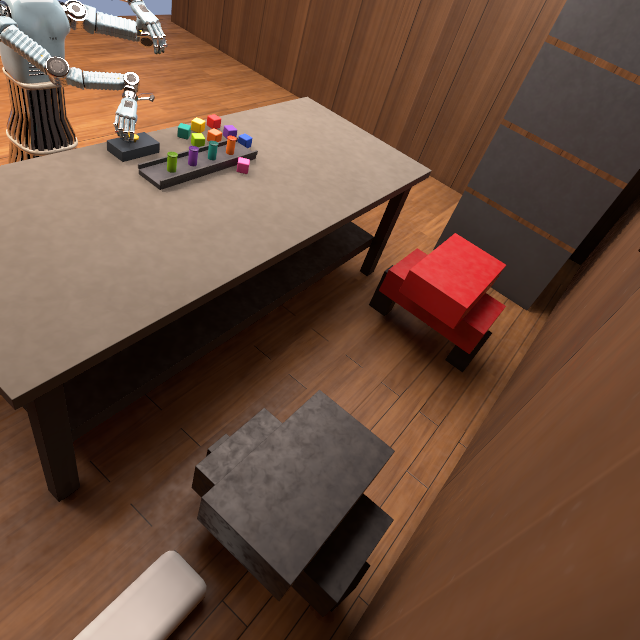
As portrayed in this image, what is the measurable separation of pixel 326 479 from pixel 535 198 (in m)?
2.545

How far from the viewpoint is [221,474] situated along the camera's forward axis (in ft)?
5.555

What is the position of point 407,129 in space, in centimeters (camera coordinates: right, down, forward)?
(85.6, -186.4, 475.5)

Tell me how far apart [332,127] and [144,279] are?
1809 millimetres

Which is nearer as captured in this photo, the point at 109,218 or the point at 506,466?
the point at 506,466

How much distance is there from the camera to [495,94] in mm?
4150

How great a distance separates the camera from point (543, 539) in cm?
76.1

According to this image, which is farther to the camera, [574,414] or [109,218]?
[109,218]

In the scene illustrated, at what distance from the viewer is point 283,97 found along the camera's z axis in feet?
17.128

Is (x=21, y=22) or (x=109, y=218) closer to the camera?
(x=109, y=218)

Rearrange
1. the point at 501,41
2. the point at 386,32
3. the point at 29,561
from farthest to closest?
the point at 386,32, the point at 501,41, the point at 29,561

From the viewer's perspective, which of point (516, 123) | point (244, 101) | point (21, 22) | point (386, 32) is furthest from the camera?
point (244, 101)

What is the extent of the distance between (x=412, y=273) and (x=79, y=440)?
1.770 m

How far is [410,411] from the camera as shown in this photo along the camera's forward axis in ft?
8.748

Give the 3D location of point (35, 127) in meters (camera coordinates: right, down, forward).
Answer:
(-1.409, -0.953, 2.407)

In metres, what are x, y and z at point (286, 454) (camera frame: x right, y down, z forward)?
(-0.113, 0.452, 1.633)

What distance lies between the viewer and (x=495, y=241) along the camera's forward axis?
139.49 inches

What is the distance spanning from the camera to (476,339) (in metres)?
2.667

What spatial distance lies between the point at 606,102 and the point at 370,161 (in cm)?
138.8

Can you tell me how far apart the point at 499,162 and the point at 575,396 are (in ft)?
8.164

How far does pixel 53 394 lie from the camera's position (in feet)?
4.801

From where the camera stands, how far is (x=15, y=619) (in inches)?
63.17

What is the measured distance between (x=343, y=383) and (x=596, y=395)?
1.709 metres
